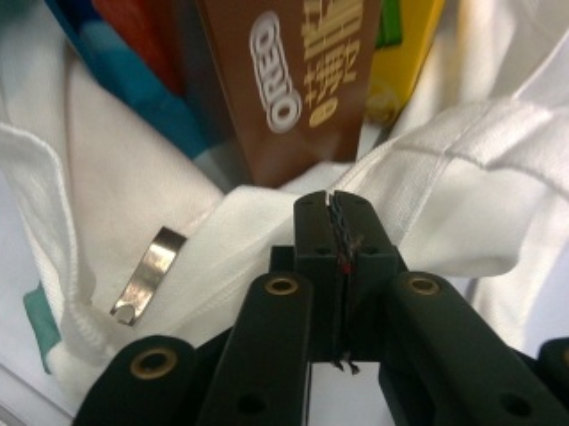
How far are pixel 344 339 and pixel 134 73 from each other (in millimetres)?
114

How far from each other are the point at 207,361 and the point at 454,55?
15.6 centimetres

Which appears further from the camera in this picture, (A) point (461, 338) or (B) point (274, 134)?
(B) point (274, 134)

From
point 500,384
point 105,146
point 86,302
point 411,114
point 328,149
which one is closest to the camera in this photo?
point 500,384

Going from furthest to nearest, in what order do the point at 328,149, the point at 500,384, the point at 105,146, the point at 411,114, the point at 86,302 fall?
the point at 411,114, the point at 328,149, the point at 105,146, the point at 86,302, the point at 500,384

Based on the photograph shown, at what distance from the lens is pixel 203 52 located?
98mm

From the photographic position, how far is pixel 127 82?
136 mm

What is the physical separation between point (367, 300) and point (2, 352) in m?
0.16

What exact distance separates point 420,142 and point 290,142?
4.7 centimetres

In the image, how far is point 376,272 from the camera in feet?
0.26

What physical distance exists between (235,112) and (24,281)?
0.443ft

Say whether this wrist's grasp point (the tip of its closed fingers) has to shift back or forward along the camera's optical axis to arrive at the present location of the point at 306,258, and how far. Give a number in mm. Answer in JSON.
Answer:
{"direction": "back", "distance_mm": 33}

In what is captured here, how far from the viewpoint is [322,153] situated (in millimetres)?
144

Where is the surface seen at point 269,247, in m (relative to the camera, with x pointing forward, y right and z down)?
(0.101, -0.004, 0.009)

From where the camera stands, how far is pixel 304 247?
8.3 centimetres

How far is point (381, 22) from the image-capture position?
142 mm

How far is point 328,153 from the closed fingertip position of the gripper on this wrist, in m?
0.05

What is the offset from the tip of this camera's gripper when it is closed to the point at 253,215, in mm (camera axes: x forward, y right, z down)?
(-10, -20, -7)

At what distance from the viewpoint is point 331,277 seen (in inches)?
3.15

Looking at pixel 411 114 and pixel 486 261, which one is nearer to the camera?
pixel 486 261

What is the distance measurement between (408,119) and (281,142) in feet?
0.23

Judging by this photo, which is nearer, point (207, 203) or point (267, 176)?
point (207, 203)

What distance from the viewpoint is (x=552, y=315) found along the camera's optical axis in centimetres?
14.9

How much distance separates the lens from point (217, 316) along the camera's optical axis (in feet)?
0.31

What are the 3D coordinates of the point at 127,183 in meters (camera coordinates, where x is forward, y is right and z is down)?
(0.123, -0.050, -0.009)

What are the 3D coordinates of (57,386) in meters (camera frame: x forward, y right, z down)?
(0.152, -0.089, 0.068)

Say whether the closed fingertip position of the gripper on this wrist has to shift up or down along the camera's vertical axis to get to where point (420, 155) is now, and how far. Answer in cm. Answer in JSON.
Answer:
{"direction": "up", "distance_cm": 2.3}
